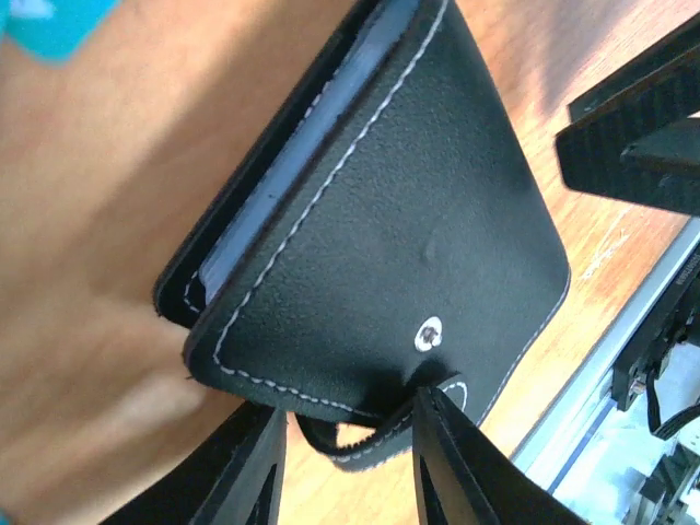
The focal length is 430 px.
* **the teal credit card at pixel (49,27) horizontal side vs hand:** Left
